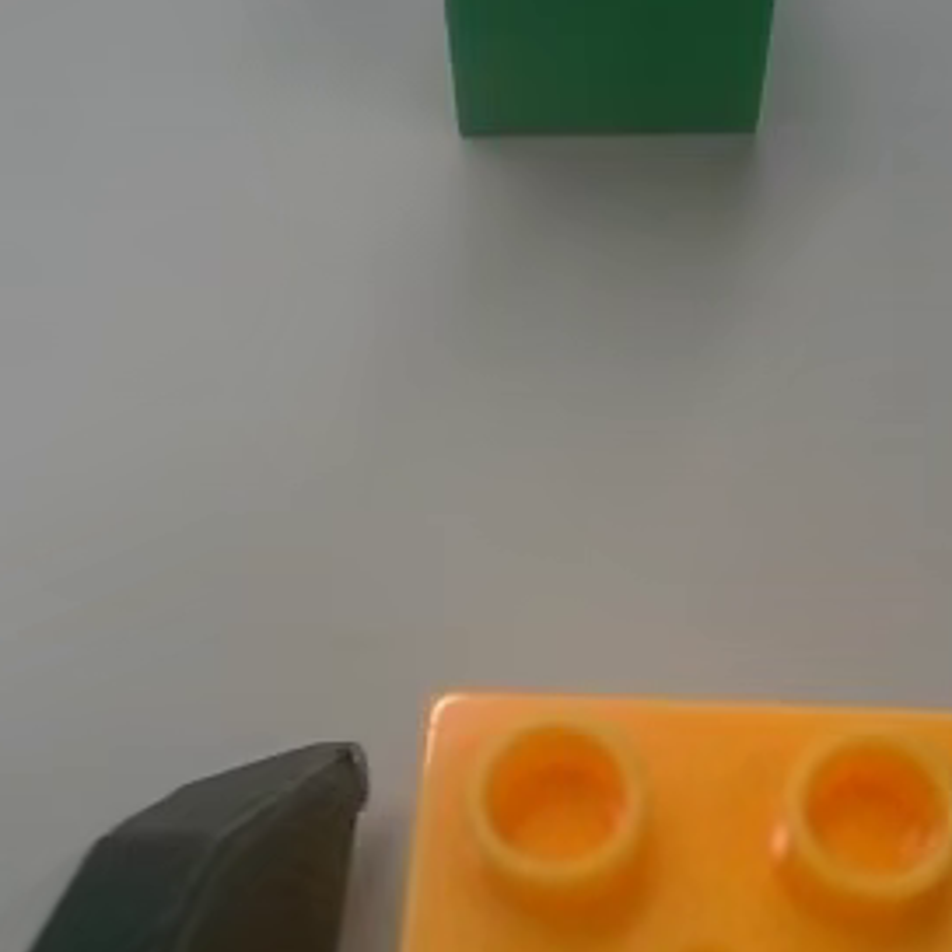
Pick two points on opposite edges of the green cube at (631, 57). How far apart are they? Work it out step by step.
True size ~ 3.0 cm
Edges: (453, 57), (764, 57)
Size in pixels = 764 - 453 = 311 px
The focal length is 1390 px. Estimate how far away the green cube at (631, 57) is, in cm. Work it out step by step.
Distance from the camera = focal length * true size / size in pixels = 1390 * 3.0 / 311 = 13.4 cm
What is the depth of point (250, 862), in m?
0.071
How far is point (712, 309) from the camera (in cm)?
13.2
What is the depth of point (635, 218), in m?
0.136
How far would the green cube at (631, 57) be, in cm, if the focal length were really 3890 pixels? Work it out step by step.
Distance from the camera = focal length * true size / size in pixels = 3890 * 3.0 / 311 = 37.5 cm
